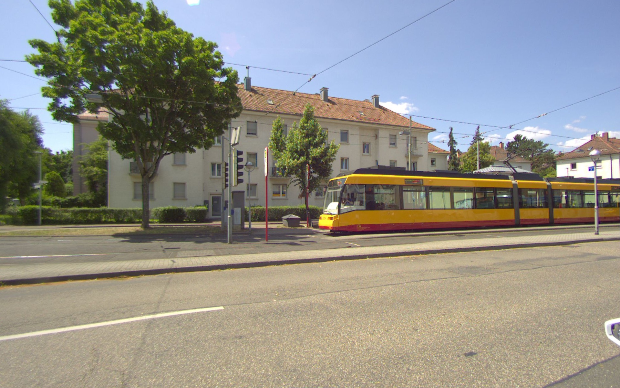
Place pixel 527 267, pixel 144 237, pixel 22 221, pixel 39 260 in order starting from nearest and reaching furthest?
pixel 527 267, pixel 39 260, pixel 144 237, pixel 22 221

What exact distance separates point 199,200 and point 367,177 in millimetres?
18159

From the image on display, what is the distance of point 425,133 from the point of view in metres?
39.4

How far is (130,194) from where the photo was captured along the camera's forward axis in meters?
26.5

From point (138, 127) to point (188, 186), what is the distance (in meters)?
13.0

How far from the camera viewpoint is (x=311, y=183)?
69.0 ft

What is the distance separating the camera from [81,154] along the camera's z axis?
36.0 metres

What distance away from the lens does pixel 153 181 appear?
89.2ft

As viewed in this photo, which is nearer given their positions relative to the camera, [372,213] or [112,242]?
[112,242]

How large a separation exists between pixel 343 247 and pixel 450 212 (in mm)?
10684

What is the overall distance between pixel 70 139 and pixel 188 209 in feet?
85.9

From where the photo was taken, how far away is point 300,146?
20.0 meters

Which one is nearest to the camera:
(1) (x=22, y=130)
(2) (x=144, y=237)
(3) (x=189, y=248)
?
(3) (x=189, y=248)

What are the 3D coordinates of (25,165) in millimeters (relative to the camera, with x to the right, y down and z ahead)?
(-27656, -2852, 30680)

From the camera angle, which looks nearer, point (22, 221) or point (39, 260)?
point (39, 260)

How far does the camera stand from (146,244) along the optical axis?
11260mm

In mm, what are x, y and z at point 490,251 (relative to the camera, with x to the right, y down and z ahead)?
(5157, 1528, 9179)

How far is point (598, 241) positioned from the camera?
38.7 feet

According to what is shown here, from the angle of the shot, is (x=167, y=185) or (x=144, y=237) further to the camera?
(x=167, y=185)

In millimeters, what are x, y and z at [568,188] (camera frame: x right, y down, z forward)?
(21342, -627, 26526)

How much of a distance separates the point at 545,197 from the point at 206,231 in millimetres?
22005

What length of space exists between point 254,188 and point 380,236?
1928 cm

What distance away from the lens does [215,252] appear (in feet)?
31.8
